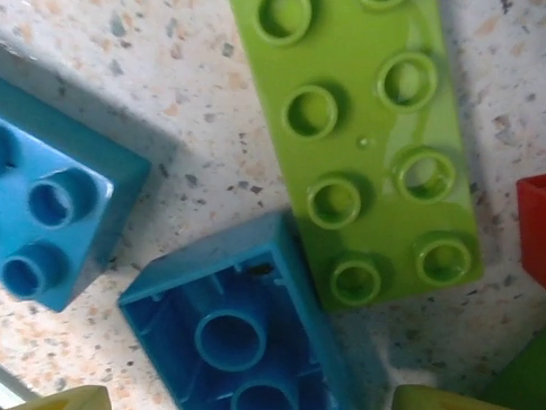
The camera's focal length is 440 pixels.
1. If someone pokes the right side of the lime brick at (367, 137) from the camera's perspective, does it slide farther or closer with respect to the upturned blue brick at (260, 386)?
closer
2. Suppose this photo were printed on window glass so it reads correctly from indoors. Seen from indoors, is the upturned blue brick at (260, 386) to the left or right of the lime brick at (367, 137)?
left
